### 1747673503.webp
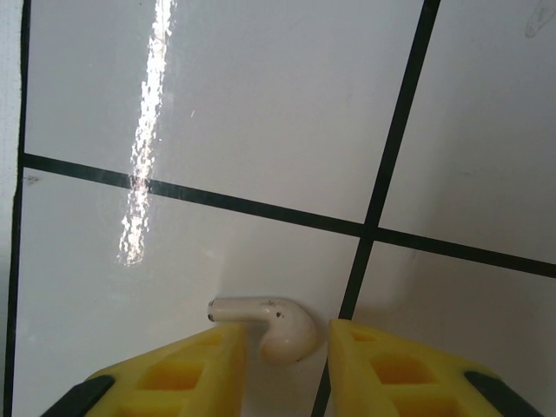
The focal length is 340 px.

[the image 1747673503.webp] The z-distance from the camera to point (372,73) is nine centimetres.
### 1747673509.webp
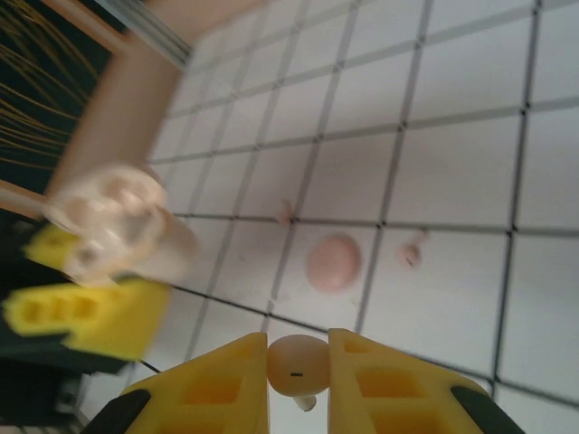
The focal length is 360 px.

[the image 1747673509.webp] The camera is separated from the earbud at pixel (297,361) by nine centimetres.
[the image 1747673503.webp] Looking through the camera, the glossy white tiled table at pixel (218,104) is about nine centimetres away.
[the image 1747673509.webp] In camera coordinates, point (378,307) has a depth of twenty-nine centimetres.
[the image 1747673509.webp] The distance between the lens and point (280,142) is forty-four centimetres.
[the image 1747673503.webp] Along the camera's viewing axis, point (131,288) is ten centimetres out.
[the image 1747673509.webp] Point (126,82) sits seventy-two centimetres from the camera.
